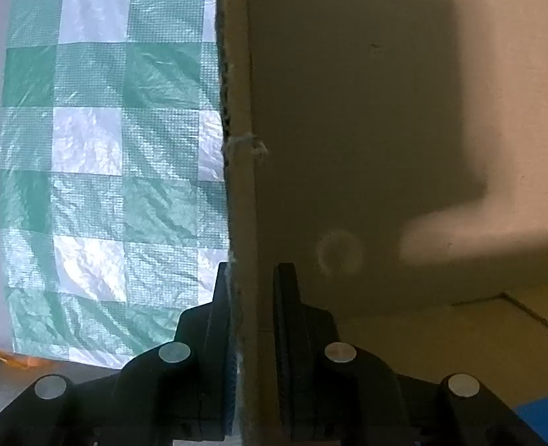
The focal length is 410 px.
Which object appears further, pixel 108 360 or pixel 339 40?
pixel 108 360

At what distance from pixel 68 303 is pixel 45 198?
0.05 metres

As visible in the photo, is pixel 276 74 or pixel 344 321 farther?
pixel 344 321

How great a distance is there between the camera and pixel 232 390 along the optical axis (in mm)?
80

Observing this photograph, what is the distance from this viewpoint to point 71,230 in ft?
0.56

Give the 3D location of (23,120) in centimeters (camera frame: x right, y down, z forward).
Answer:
(-11.9, -4.6, 16.1)

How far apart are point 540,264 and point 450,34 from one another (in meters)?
0.13

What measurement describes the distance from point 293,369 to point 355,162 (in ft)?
0.36

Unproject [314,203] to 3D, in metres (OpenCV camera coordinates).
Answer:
(0.017, -0.008, 0.172)

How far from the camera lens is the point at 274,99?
0.16 meters

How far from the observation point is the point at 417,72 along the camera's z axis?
16.3 cm

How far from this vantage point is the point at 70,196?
16.9 centimetres

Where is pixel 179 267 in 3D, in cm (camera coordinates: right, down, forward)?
(-4.2, 2.0, 17.8)

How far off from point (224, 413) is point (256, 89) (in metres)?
0.13

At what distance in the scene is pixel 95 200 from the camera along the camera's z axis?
17.0 cm

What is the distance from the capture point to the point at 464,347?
14.6 centimetres

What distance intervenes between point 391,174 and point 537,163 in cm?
8.4

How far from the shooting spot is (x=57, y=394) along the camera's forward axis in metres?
0.06

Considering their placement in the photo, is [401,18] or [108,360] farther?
[108,360]

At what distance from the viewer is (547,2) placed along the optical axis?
15.7 centimetres

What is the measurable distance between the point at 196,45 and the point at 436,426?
162 millimetres
